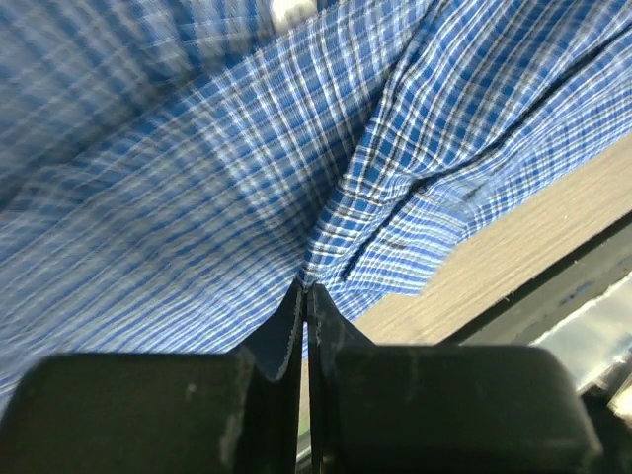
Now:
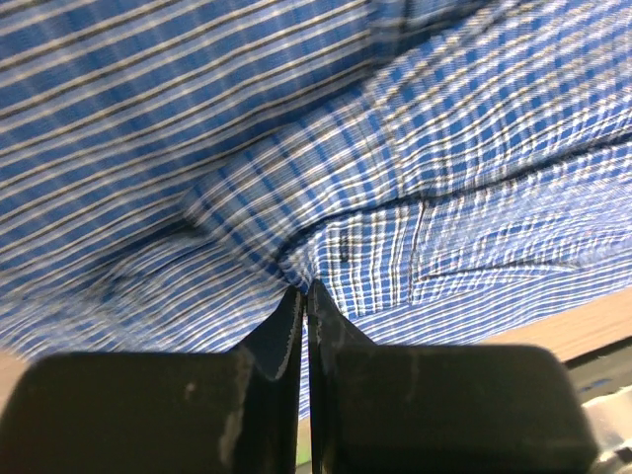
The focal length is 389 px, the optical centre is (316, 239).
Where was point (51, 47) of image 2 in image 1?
out of view
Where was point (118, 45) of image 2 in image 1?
out of view
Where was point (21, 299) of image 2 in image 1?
out of view
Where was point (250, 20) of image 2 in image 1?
out of view
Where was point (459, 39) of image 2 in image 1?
out of view
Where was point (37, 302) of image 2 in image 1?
out of view
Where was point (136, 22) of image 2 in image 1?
out of view
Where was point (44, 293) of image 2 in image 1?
out of view
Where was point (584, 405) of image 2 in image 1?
on the gripper
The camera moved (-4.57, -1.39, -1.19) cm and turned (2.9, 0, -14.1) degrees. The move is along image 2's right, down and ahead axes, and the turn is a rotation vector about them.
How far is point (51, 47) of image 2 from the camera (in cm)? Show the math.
In image 1: out of view, so can't triangulate
Estimated depth ≈ 8.1 cm
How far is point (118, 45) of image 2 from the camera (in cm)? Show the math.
In image 1: out of view, so can't triangulate
Estimated depth ≈ 8.3 cm
